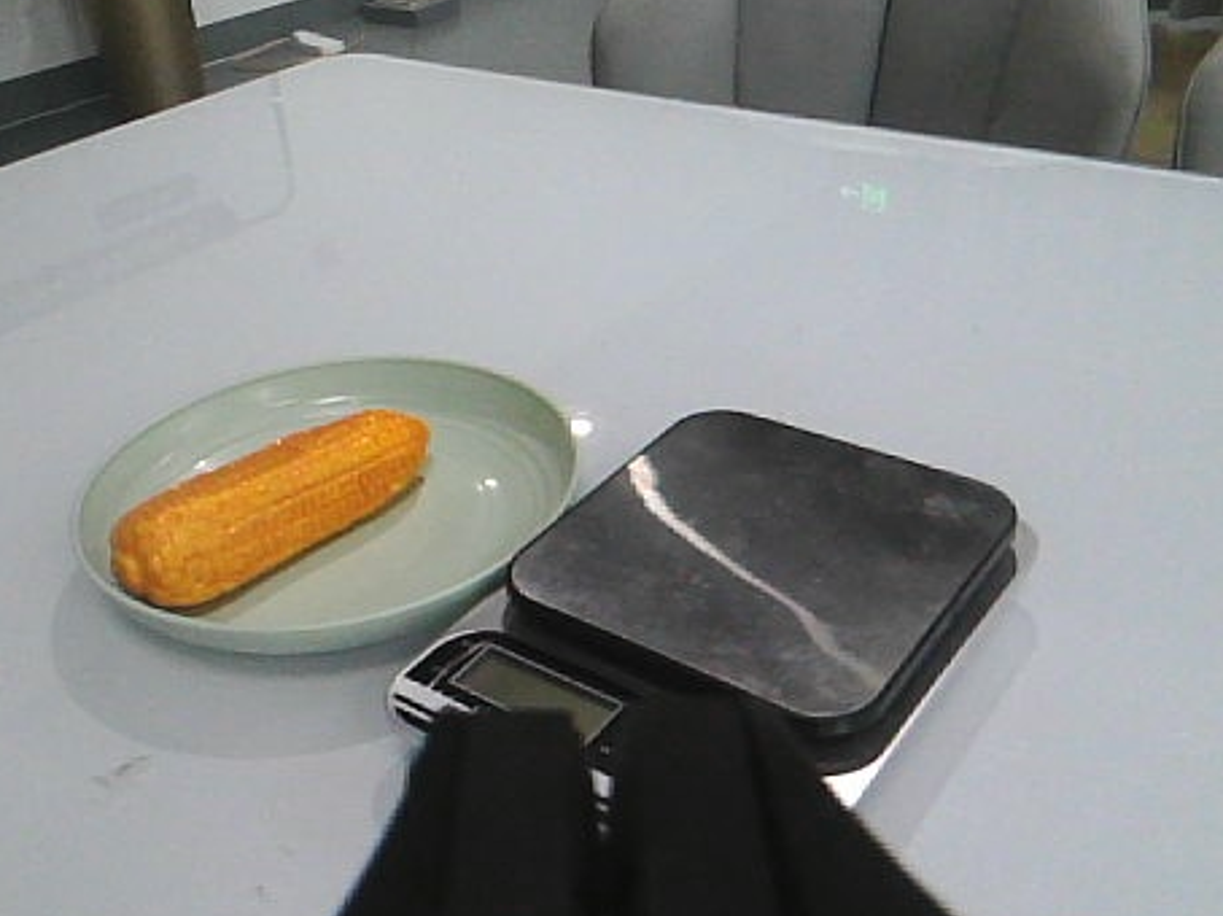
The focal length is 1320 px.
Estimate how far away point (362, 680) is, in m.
0.46
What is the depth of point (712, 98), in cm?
125.4
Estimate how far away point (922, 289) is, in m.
0.70
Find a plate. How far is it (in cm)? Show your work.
Pixel: (397, 575)
Edges: (84, 568), (575, 445)
Size in the image = √((575 - 84)² + (568 - 445)²) = 506 px
Real size ≈ 19.2 cm
Distance = focal length · real size / size in the image = 1320 · 19.2 / 506 = 50.1 cm
